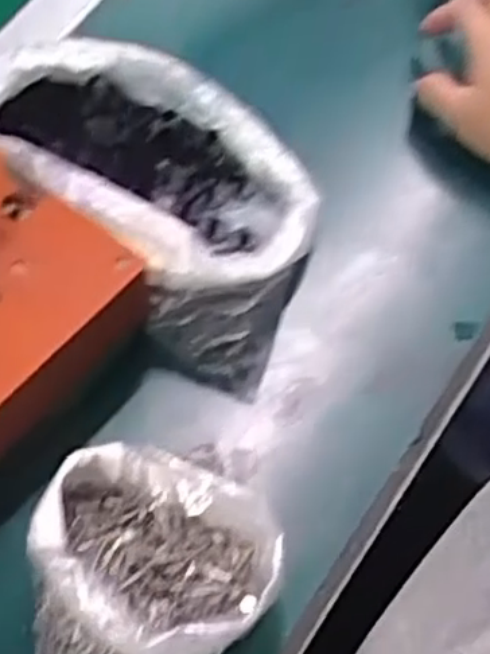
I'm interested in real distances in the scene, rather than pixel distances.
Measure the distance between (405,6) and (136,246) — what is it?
1.021ft

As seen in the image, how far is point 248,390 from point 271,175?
138 mm

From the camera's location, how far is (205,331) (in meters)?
0.49

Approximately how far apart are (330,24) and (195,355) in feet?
0.97

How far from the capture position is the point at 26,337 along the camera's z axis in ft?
1.44

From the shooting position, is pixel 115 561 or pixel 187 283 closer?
pixel 115 561

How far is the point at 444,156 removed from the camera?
57.6 cm

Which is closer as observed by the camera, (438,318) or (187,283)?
(187,283)

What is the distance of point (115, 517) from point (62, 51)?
0.29 meters

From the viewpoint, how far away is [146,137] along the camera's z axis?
0.58m

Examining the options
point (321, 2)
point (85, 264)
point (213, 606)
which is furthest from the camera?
point (321, 2)

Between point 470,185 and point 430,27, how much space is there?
0.356 ft

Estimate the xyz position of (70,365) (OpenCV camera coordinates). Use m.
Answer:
(-0.094, 0.021, 0.482)

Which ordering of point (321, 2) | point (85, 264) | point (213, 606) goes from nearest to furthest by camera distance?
point (213, 606)
point (85, 264)
point (321, 2)

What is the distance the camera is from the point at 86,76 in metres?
0.57

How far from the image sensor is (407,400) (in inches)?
28.68

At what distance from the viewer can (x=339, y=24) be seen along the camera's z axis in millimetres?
680

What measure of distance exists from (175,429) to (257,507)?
0.30 metres

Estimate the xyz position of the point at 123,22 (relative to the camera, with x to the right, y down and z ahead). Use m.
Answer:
(-0.081, -0.192, 0.627)

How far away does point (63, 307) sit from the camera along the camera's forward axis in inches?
17.72

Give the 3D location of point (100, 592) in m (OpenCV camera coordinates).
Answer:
(-0.065, 0.119, 0.387)

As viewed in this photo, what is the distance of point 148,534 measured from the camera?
0.42m

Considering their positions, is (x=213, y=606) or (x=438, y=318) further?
(x=438, y=318)
